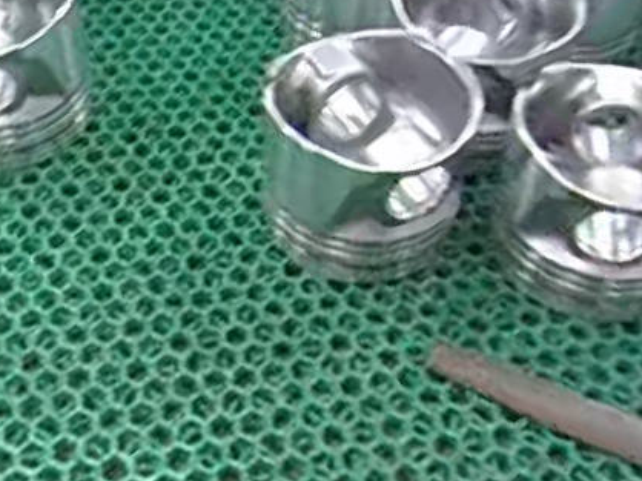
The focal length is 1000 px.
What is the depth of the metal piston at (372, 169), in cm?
44.2
